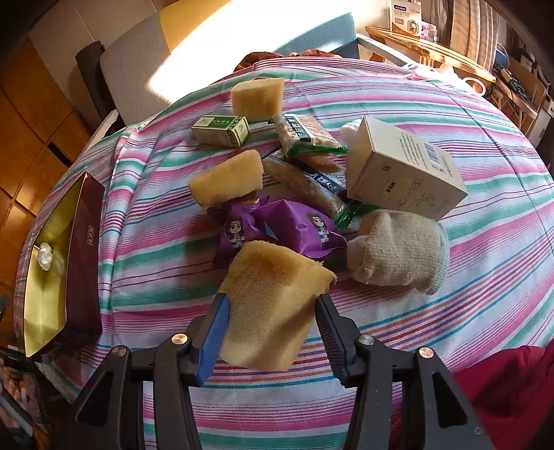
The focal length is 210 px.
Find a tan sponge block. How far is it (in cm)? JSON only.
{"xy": [274, 301], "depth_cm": 10.5}
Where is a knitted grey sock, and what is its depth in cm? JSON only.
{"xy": [402, 249], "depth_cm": 11.7}
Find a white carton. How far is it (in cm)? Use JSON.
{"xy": [398, 166], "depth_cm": 11.8}
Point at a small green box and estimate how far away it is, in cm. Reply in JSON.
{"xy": [222, 132], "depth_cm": 22.9}
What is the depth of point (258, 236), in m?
0.15
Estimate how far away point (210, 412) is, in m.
0.12
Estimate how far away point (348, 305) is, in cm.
14.6
